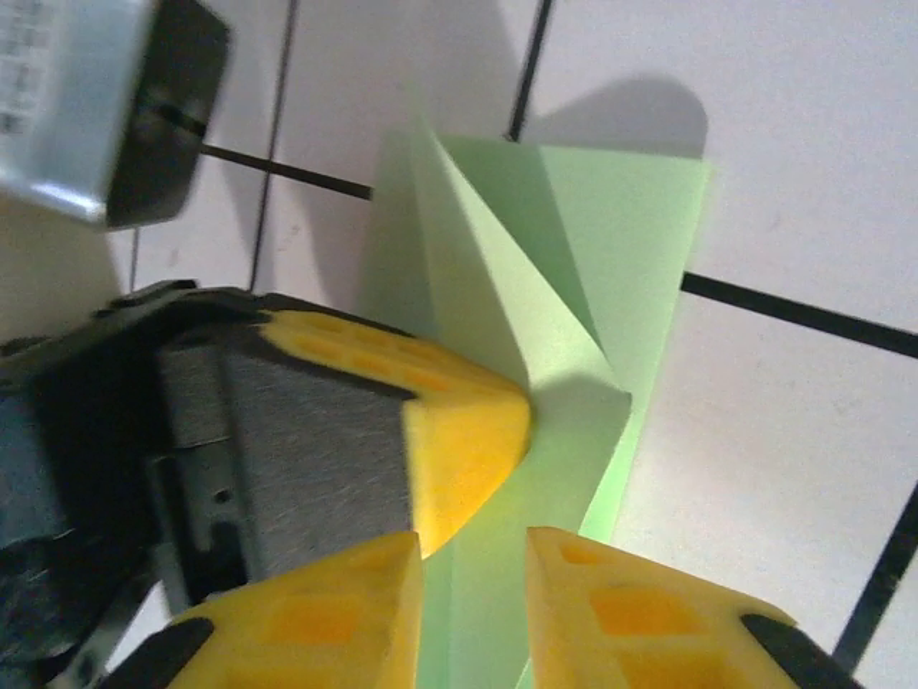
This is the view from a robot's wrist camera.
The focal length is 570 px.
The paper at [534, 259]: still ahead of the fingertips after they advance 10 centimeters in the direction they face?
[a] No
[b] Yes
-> a
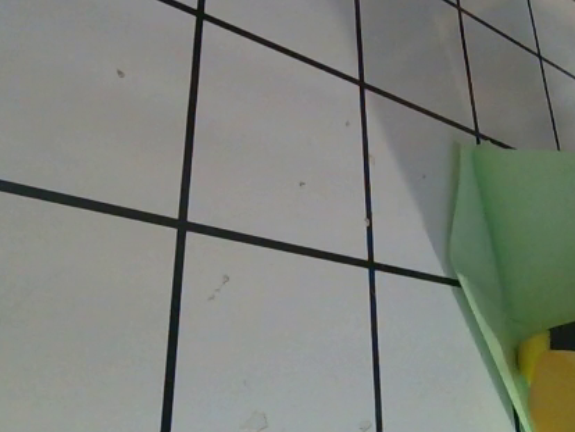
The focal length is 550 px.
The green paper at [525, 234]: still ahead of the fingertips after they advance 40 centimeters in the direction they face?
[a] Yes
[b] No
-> b
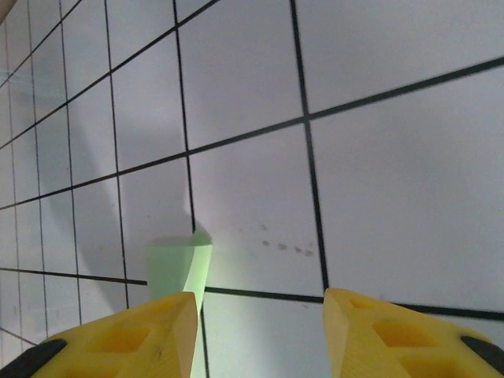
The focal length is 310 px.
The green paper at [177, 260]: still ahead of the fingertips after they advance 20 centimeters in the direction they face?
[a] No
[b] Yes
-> a
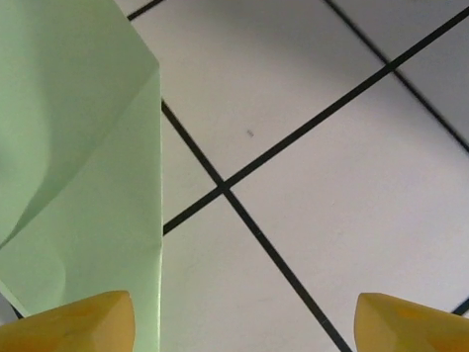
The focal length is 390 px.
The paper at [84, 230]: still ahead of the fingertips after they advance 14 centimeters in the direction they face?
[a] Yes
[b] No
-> b
